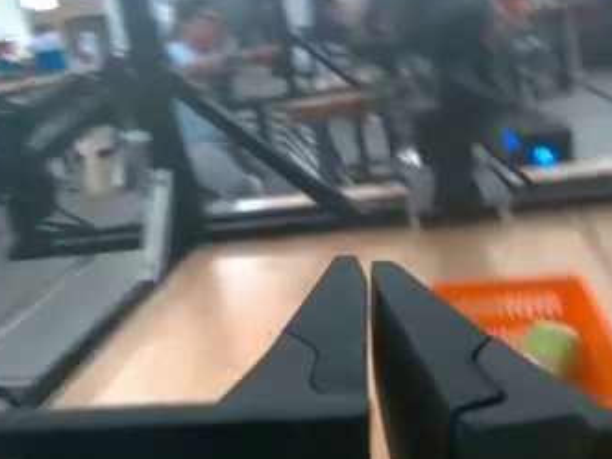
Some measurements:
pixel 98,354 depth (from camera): 576 millimeters.
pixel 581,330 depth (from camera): 407 millimeters.
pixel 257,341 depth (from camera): 542 millimeters.
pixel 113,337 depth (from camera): 605 millimeters.
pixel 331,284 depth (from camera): 93 millimeters.
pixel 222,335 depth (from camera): 566 millimeters.
